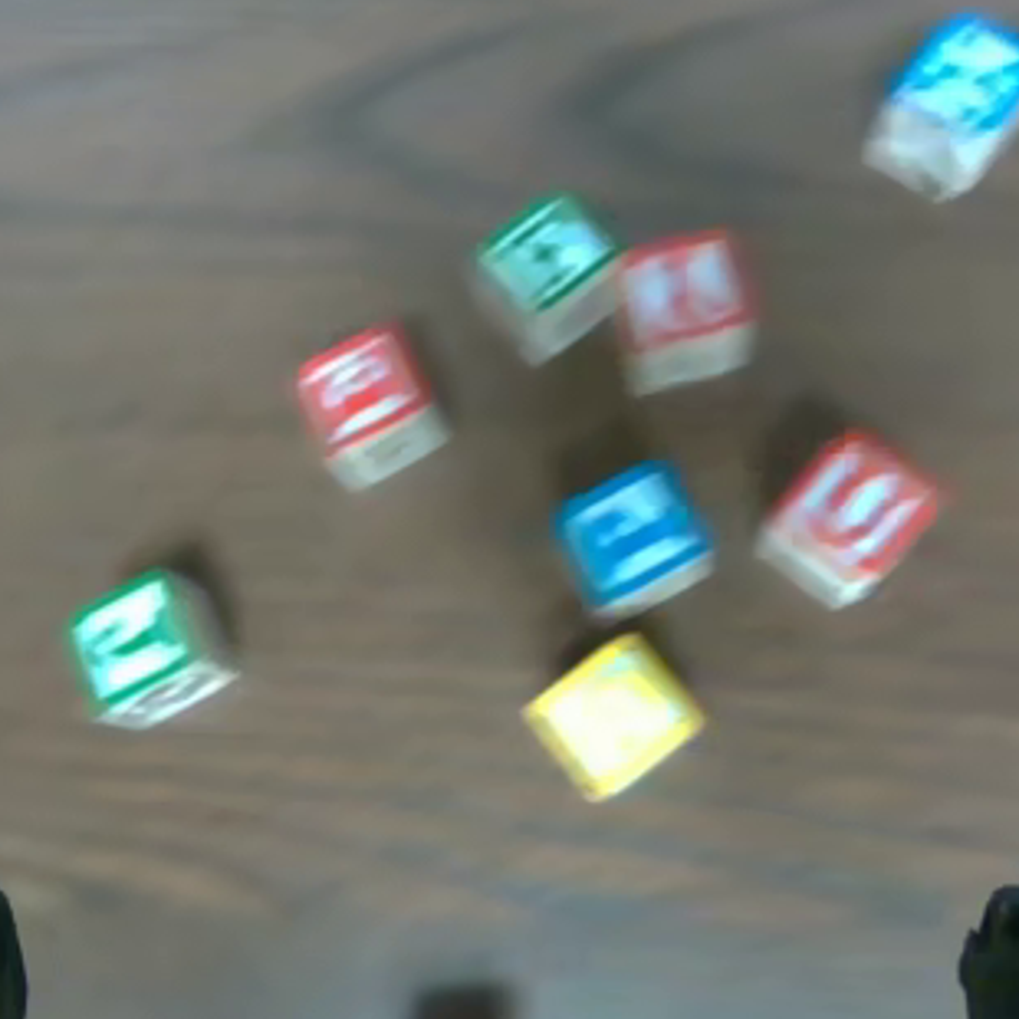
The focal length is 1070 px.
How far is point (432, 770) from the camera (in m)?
0.301
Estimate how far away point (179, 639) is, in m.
0.289
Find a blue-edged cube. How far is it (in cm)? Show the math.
Pixel: (632, 537)
Edge pixels: (574, 571), (692, 512)
Span in pixels = √((692 − 574)² + (571 − 512)²) = 132 px
Actual span ≈ 3.4 cm
Depth = focal length × actual span ÷ span in pixels = 1070 × 3.4 ÷ 132 = 27.6 cm
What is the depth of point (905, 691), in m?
0.288
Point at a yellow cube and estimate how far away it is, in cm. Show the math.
Pixel: (613, 718)
Edge pixels: (560, 759), (669, 675)
Span in pixels = √((669 − 560)² + (759 − 675)²) = 138 px
Actual span ≈ 3.5 cm
Depth = focal length × actual span ÷ span in pixels = 1070 × 3.5 ÷ 138 = 27.1 cm
